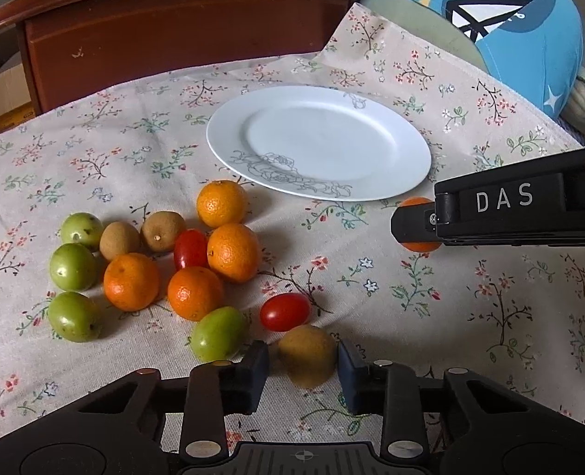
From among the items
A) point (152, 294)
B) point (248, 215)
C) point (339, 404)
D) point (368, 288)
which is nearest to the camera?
point (339, 404)

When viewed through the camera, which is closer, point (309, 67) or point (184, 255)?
point (184, 255)

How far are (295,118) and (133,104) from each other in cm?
18.7

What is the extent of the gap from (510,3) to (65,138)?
19.02 inches

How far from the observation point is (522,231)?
81 millimetres

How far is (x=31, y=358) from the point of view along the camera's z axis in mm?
147

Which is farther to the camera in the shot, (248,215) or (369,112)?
(369,112)

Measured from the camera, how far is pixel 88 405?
70 mm

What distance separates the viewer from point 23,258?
0.19 meters

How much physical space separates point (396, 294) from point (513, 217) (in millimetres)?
126

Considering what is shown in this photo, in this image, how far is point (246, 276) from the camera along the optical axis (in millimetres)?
187

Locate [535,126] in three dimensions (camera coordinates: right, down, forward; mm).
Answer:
(242, -118, 273)

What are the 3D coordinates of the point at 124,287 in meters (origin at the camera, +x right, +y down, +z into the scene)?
(-0.089, 0.025, 0.165)

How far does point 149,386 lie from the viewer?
0.08 metres

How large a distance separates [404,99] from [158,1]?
0.33 meters

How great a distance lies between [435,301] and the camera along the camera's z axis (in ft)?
0.65

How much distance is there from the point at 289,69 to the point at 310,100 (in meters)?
0.11

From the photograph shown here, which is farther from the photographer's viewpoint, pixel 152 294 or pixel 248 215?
pixel 248 215

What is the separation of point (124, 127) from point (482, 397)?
0.36 meters

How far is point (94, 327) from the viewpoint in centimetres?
15.5

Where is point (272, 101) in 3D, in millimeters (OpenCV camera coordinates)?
(-22, -146, 350)

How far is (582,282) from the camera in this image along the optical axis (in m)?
0.22

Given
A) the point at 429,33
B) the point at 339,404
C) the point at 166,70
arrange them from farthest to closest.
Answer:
the point at 166,70 > the point at 429,33 > the point at 339,404
